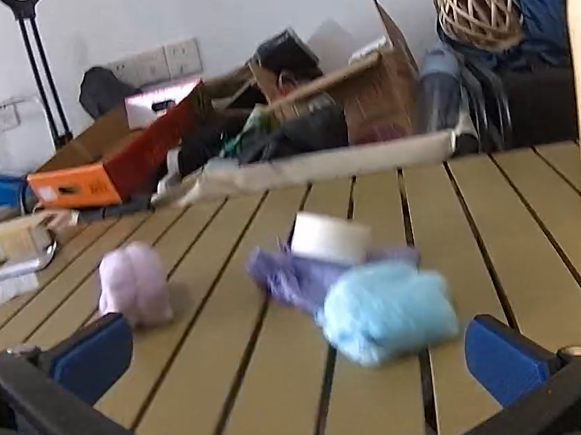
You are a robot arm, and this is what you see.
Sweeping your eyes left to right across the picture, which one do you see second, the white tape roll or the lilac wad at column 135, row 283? the white tape roll
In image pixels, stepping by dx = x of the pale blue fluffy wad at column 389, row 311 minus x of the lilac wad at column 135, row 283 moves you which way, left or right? right
